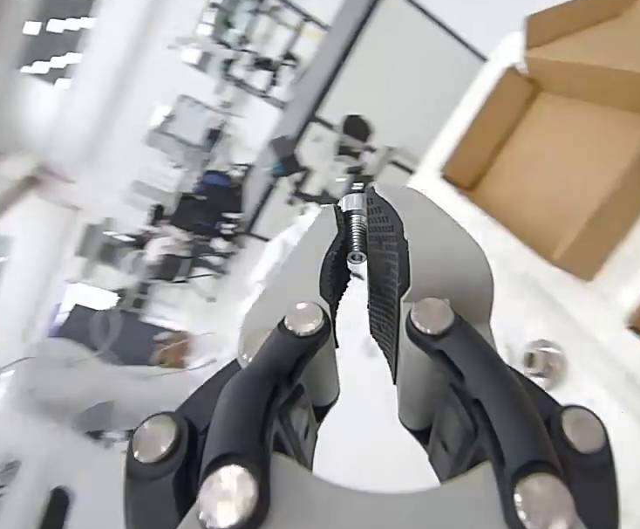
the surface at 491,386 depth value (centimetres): 7
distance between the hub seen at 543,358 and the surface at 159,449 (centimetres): 46
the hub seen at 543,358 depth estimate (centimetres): 44
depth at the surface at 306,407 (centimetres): 9
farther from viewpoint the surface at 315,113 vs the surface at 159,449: surface at 315,113
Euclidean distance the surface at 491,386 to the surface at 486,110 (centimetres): 67
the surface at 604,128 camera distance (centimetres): 48
